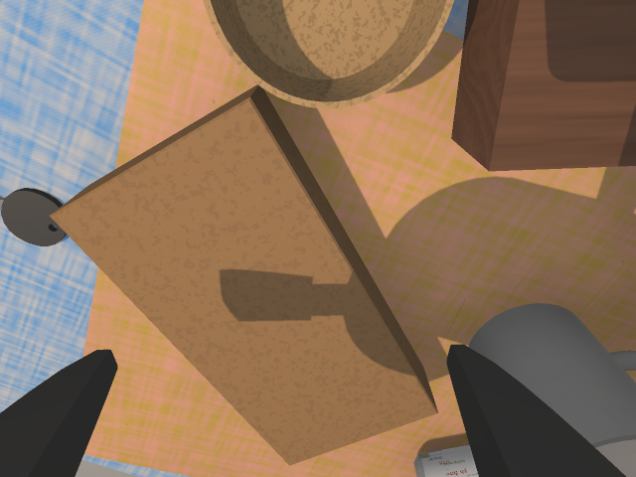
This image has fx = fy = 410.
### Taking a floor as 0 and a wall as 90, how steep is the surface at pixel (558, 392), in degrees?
90

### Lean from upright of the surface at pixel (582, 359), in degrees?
0

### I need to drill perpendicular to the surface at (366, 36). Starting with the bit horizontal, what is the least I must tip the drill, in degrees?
90

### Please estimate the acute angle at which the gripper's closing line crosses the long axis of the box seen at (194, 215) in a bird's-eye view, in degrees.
62

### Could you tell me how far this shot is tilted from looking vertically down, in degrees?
29

